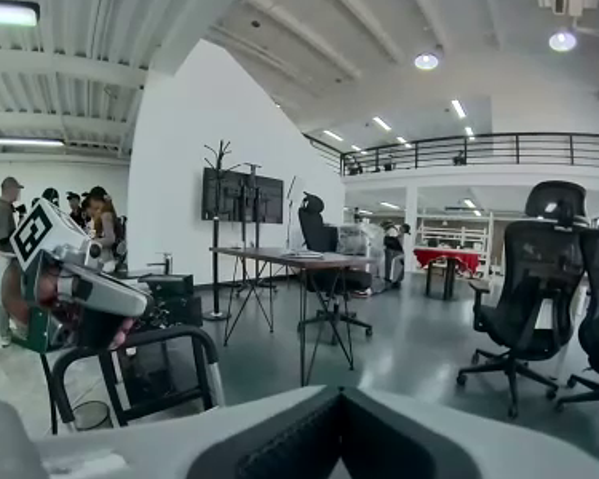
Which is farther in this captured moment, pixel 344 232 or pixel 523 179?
pixel 523 179

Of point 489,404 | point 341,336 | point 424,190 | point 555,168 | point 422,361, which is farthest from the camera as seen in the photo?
point 424,190

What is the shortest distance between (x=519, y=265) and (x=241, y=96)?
3.919 metres

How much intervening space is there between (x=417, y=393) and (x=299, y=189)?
145.40 inches

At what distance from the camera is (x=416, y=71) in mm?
5254

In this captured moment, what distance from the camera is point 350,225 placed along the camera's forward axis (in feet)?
10.739

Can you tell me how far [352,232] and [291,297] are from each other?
120.1cm

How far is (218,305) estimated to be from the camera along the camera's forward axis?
7.905 ft

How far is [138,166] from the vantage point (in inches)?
79.72

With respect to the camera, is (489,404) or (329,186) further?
(329,186)

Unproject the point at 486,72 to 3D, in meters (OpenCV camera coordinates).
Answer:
(4.182, -4.167, 4.118)

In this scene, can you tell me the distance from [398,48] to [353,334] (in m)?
6.666

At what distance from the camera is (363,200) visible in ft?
21.904

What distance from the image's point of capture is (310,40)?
5.135 meters

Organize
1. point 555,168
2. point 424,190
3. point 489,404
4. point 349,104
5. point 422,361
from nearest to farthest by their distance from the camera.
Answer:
point 489,404
point 422,361
point 555,168
point 424,190
point 349,104

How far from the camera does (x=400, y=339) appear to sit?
5.871ft

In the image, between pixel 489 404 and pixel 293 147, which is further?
pixel 293 147

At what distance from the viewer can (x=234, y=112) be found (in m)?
3.354

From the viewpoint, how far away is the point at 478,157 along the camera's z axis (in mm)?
4527

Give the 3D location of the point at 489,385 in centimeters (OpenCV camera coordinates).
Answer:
(111.2, 87.2, 100.4)

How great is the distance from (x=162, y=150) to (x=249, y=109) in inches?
72.56

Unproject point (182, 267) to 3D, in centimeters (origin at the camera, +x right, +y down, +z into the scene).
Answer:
(-146.2, 32.5, 294.6)

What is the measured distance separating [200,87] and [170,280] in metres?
2.894
